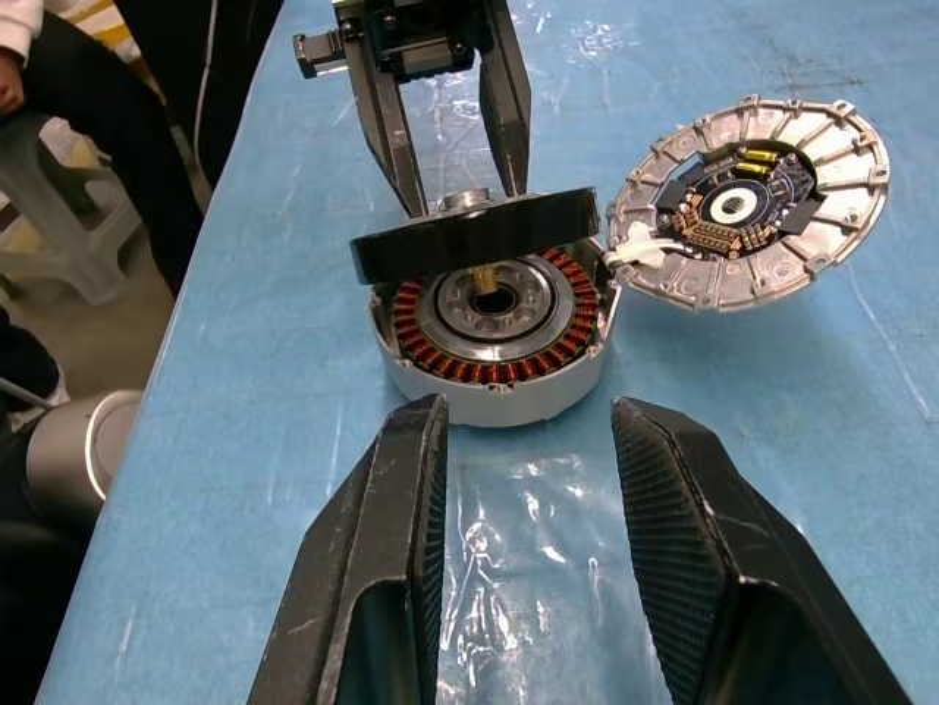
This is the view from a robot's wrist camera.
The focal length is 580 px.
Input: Which side of the lid, right or left from the camera's view, is farther from the rotor for a hand to reach in?
A. right
B. left
Output: A.
Input: If the arm adds an item to the right end of the row formed by the housing and the lid, which one does it go next to, the housing or the lid?
A. the housing
B. the lid
Output: B.
